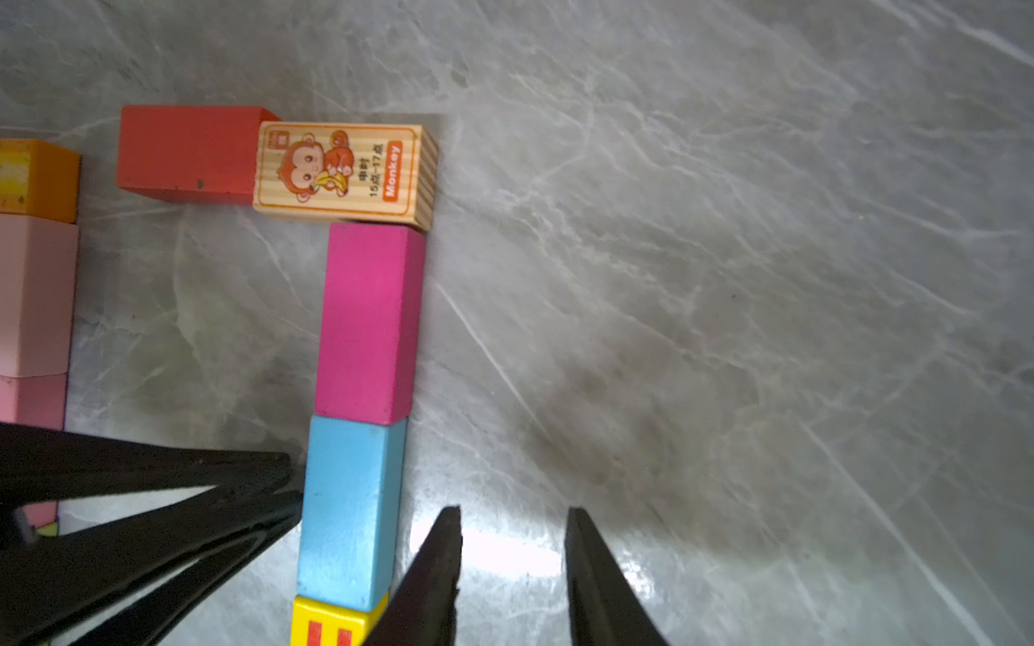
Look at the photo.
To fit around the magenta block at pixel [375, 254], the fingers should spread 3 centimetres.
The estimated depth of the magenta block at pixel [375, 254] from the camera is 12 centimetres.
Lengthwise, the blue block at pixel [353, 469] comes in at around 6 centimetres.
The blue block at pixel [353, 469] is roughly 3 centimetres across.
